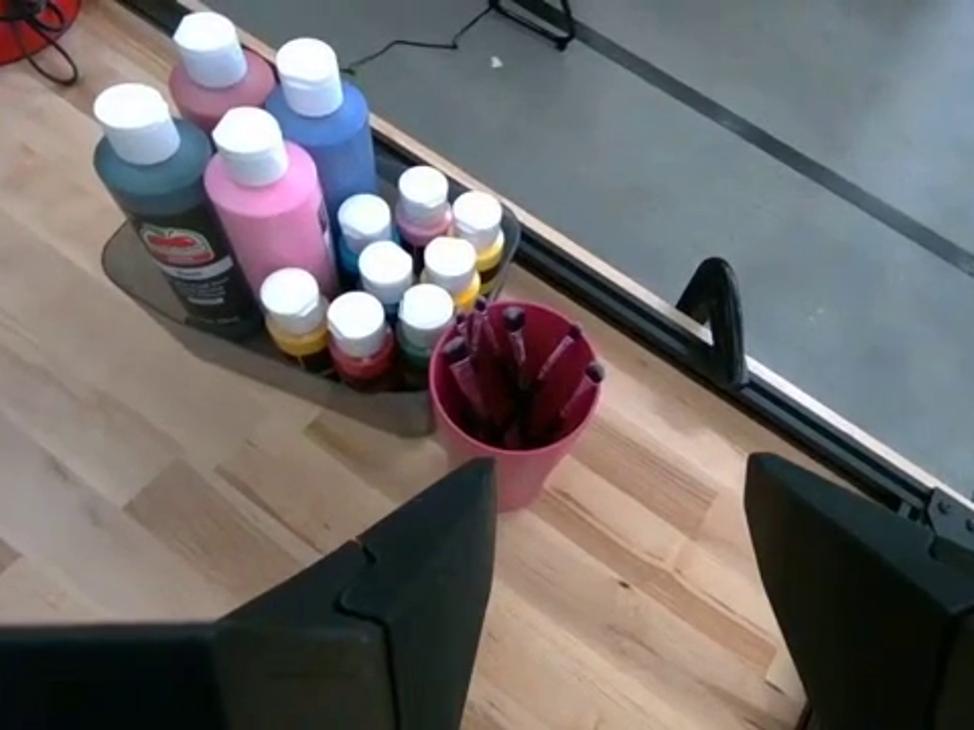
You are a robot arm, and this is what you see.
- I need the width of the white cap seen at <132, 110>.
- About 2.8 centimeters
- how far the red cup seen at <524, 465> from the white cap seen at <132, 110>
- About 23.0 centimeters
